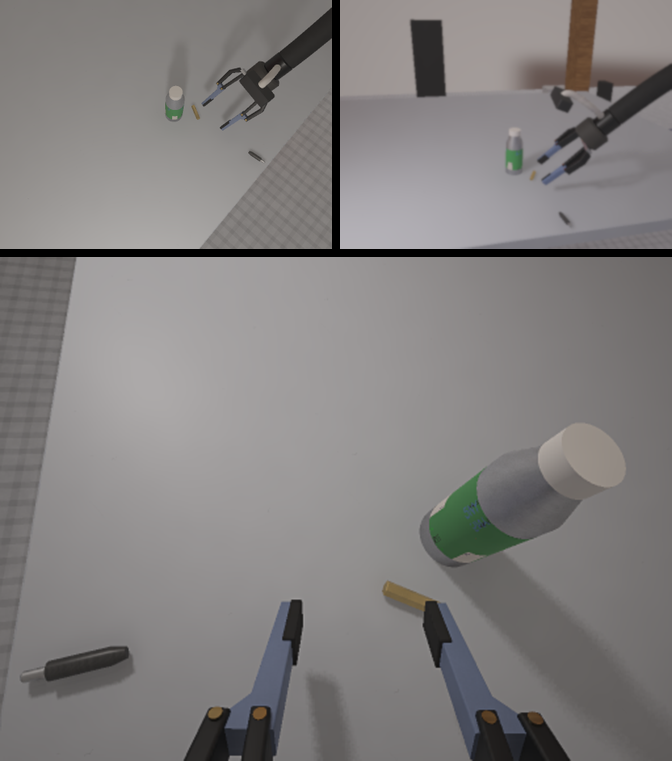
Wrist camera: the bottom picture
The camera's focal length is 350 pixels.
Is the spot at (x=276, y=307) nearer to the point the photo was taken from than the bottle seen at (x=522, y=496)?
No

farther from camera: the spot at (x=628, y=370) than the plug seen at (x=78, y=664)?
Yes

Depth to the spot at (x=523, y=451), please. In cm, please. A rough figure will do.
17 cm

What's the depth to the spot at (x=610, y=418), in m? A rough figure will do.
0.33 m

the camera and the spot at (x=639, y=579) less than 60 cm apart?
Yes

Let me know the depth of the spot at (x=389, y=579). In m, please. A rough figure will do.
0.23 m

